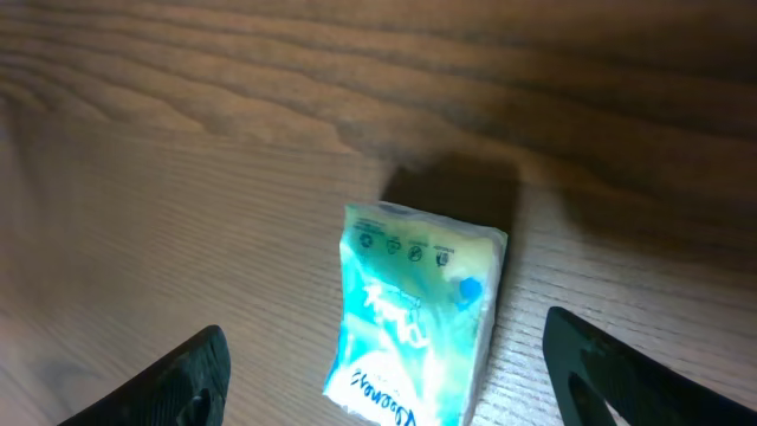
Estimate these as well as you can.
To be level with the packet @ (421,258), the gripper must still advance 1 inch.
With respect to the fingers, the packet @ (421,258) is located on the right.
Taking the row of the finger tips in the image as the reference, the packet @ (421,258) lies above it.
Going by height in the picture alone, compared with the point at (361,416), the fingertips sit higher.
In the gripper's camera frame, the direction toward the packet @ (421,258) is up.
